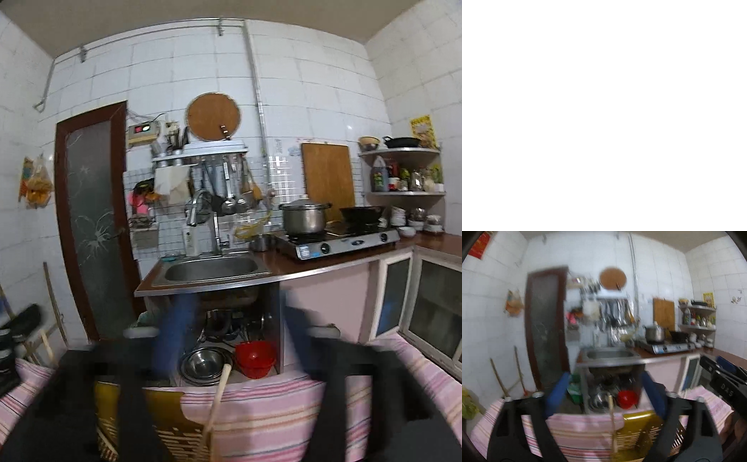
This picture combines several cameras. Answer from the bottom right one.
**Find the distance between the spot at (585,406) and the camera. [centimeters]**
Roughly 99.5 centimeters from the viewpoint.

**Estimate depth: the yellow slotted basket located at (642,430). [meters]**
Its depth is about 0.165 meters.

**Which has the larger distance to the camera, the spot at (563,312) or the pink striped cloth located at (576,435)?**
The spot at (563,312) is the farther one.

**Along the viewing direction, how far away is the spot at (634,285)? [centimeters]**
It's about 133.9 centimeters away.

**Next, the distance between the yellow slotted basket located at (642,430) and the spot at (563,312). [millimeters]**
Straight line: 1426 millimeters.

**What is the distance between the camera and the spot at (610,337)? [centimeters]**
Roughly 136.3 centimeters.

